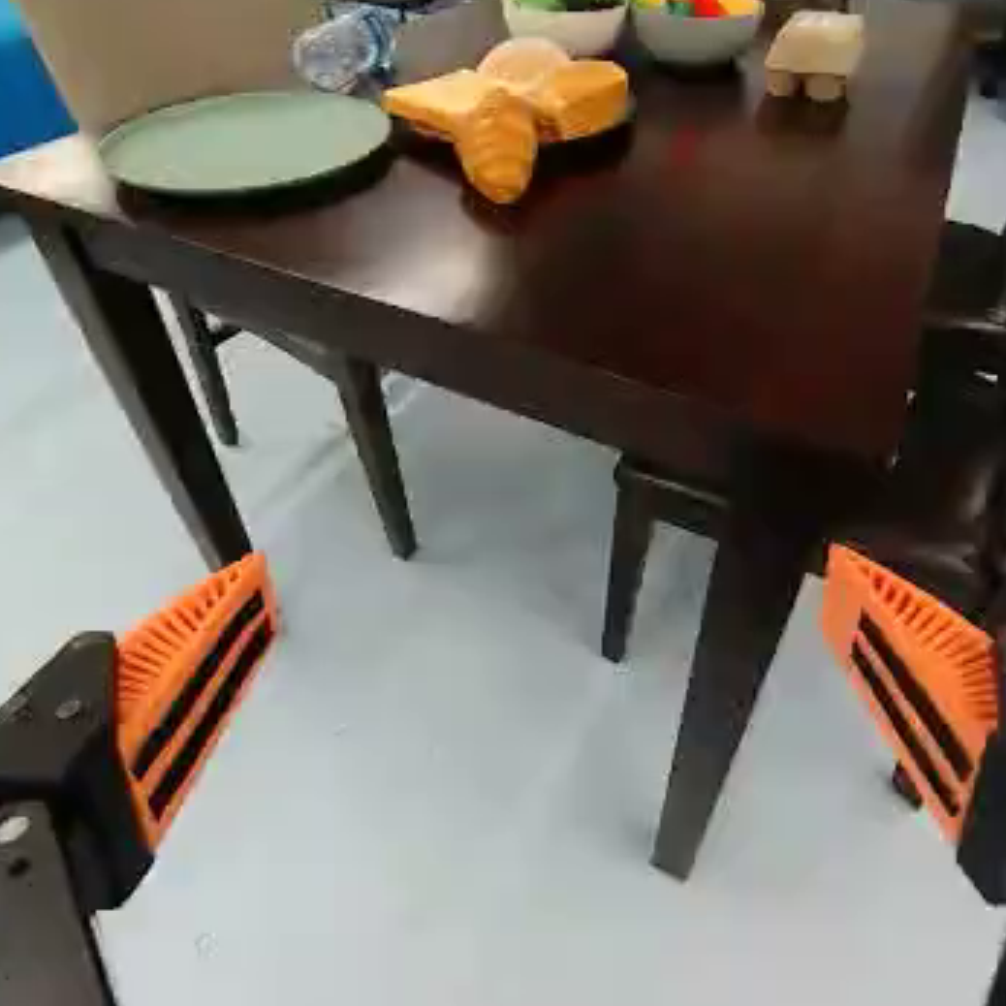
Q: If you rotated the image a half turn, which side of the croissant would the pale tan block at pixel (815, 53) be on, left or right?
A: Left
Q: If the pale tan block at pixel (815, 53) were mistakenly moved to exactly where the croissant is, would it shift to the right or left?
A: Left
Q: Would cropping away the left half of the photo leave the green plate at pixel (248, 143) in it?
A: No
